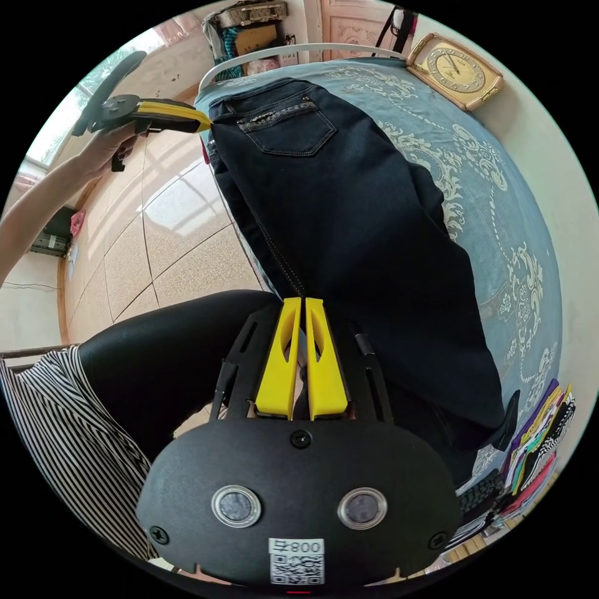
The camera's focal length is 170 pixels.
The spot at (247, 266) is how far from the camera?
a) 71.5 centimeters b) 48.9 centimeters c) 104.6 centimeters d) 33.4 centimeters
a

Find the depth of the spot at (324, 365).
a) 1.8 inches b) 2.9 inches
b

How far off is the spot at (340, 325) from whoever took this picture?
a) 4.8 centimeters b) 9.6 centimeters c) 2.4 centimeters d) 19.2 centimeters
b

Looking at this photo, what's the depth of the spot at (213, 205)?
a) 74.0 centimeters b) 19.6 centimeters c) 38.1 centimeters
a

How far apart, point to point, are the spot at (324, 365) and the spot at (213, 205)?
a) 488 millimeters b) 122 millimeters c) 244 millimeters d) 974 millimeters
d

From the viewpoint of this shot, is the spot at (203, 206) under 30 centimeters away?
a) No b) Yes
a

